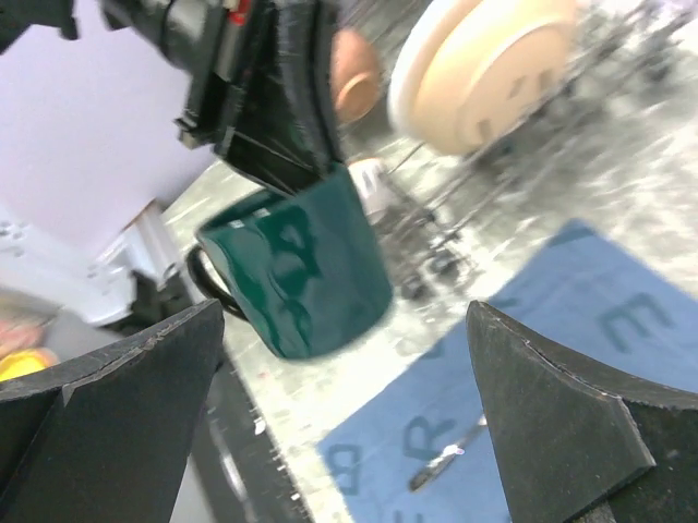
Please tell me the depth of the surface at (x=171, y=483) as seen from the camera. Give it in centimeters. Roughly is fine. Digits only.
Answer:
11
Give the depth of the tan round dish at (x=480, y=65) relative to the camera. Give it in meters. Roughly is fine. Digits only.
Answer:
0.37
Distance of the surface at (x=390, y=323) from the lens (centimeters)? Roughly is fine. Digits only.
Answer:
54
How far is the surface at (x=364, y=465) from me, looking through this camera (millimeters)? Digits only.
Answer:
485
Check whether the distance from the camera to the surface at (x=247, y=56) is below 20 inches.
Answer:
Yes.
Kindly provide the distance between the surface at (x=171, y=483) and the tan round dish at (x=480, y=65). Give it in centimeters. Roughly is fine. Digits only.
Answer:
38
